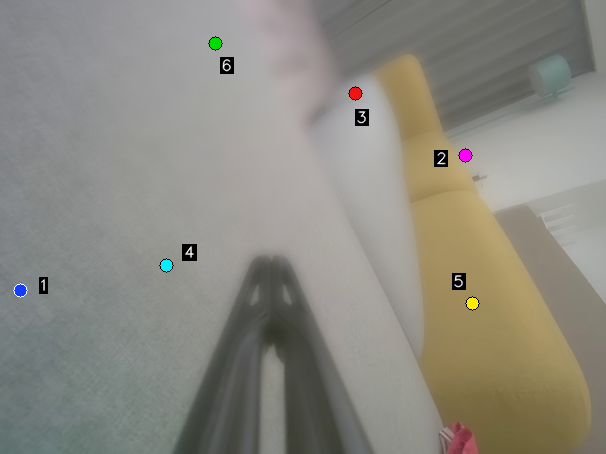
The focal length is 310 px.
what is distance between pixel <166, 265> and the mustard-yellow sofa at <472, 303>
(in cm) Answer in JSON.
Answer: {"estimate_cm": 104.8}
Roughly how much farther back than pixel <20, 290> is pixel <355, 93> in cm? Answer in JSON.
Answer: {"estimate_cm": 164.2}
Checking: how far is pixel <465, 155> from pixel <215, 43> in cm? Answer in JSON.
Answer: {"estimate_cm": 291.4}
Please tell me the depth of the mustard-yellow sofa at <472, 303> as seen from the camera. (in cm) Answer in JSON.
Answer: {"estimate_cm": 98.5}
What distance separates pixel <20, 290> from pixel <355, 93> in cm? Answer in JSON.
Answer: {"estimate_cm": 184.2}
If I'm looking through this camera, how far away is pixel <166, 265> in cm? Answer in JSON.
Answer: {"estimate_cm": 14.0}
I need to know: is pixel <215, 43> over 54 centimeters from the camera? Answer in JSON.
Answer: {"estimate": false}
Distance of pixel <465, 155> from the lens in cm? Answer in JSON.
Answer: {"estimate_cm": 275.2}
